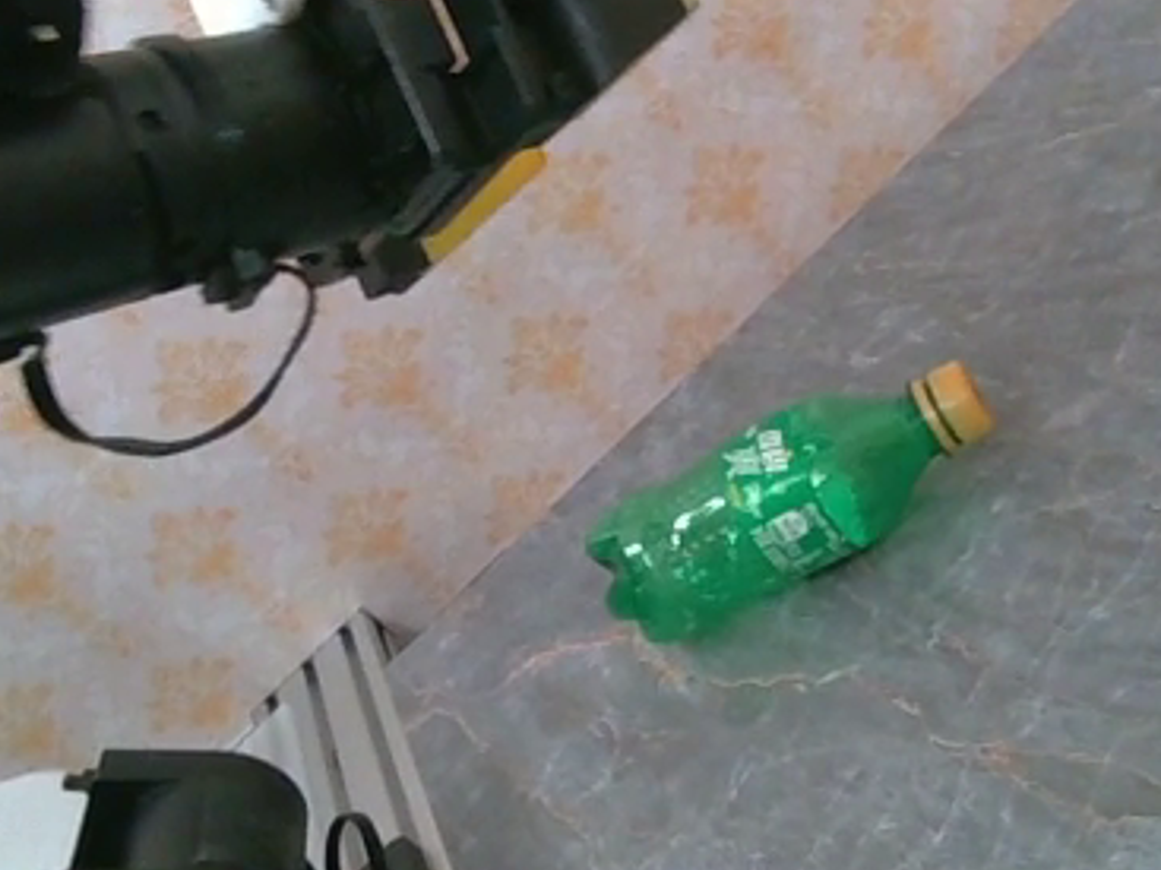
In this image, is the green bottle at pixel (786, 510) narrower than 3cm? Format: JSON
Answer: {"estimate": false}
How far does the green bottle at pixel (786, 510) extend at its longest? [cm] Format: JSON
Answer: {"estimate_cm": 16.1}
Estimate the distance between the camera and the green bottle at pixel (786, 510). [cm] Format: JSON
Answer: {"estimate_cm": 45.3}
